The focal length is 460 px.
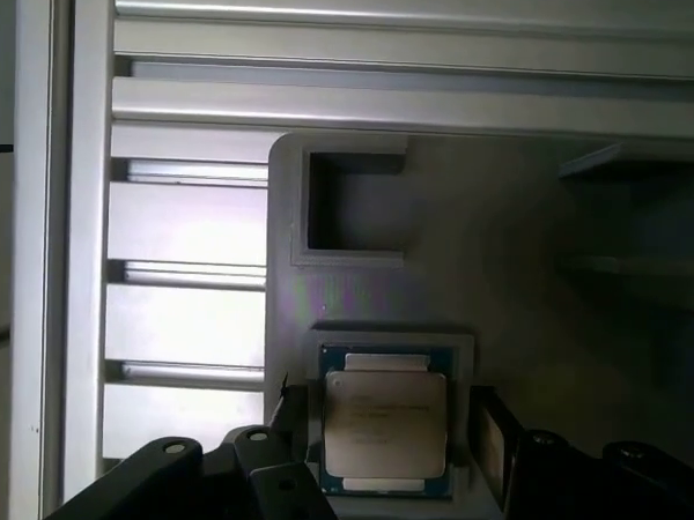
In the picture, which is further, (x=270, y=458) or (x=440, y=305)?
(x=440, y=305)

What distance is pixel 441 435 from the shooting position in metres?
0.156

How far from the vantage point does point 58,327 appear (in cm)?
18.2

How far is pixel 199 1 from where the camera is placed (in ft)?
0.570

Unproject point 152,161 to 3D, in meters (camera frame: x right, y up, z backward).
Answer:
(-0.076, 0.038, -0.178)

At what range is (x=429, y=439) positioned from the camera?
0.156 metres

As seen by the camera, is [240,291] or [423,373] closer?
[423,373]

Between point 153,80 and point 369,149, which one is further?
point 153,80

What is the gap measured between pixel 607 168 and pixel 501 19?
0.073 m

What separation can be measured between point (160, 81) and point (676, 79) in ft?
0.645

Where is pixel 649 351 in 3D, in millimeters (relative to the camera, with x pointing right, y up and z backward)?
(114, -35, -168)

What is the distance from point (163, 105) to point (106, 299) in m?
0.079

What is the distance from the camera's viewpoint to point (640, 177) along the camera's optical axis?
0.154m

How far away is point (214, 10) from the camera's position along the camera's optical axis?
174 mm

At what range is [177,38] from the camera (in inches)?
6.88

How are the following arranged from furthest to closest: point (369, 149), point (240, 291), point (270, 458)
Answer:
1. point (240, 291)
2. point (369, 149)
3. point (270, 458)

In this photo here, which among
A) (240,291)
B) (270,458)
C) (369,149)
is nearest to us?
(270,458)

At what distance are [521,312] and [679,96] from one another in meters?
0.104

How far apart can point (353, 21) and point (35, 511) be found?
9.03 inches

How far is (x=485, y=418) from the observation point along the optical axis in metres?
0.134

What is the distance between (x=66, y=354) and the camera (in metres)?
0.181

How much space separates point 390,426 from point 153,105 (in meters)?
0.148

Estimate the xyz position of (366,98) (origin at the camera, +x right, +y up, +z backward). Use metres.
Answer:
(0.007, 0.061, -0.174)
